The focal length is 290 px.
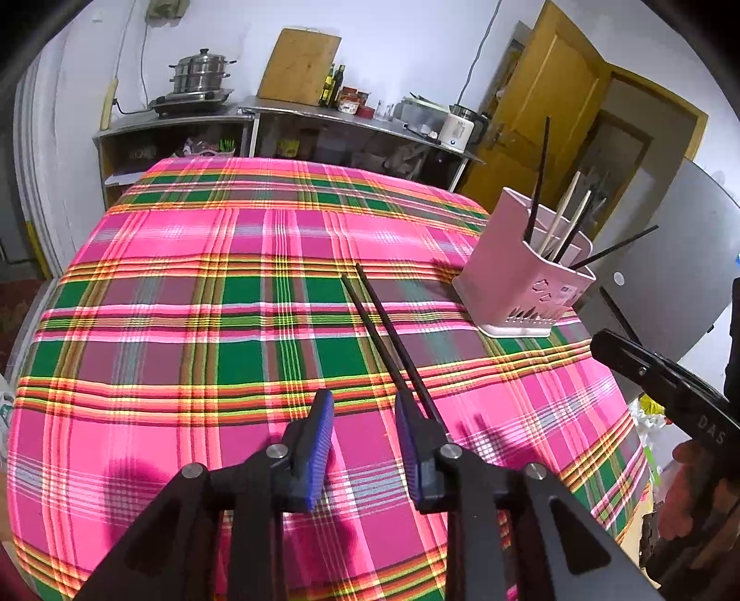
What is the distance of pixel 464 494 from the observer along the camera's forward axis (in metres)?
0.06

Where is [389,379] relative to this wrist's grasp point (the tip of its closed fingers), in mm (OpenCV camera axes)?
(19, 10, 95)

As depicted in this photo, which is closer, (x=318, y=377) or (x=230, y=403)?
(x=230, y=403)

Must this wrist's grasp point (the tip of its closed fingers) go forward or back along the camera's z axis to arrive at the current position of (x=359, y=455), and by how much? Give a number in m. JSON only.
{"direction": "forward", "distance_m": 0.047}

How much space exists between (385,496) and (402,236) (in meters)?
0.32

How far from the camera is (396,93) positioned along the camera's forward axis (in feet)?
3.98

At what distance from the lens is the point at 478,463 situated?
0.07m

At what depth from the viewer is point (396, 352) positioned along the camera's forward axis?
245mm

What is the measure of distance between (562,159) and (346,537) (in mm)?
2217

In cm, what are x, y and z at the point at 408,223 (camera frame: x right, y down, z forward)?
(6.4, -15.5, 41.9)

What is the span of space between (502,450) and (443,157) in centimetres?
169.4

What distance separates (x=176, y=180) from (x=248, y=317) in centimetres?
33.6

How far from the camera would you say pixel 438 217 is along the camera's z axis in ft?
1.58

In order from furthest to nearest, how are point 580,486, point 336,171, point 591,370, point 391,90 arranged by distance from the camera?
point 391,90, point 336,171, point 591,370, point 580,486

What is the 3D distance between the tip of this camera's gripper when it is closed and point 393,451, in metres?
0.08

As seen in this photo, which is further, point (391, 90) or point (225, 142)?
point (391, 90)

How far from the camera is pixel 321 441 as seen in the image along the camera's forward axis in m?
0.09

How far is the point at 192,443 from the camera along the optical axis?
0.14 metres

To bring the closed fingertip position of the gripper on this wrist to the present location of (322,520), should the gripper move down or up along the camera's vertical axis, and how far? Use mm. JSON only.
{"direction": "down", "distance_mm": 85}

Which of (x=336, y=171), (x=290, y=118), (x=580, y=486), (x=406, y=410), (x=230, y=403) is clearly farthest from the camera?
(x=290, y=118)

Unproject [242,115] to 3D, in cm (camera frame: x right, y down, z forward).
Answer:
(-48.2, -80.5, 80.0)

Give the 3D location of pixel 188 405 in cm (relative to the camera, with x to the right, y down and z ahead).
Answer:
(-12.1, 5.6, 16.0)

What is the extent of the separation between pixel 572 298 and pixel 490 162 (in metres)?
1.42

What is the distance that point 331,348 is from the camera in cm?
22.9

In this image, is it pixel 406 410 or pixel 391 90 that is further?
pixel 391 90

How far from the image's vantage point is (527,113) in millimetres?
1077

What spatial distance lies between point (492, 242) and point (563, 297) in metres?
0.12
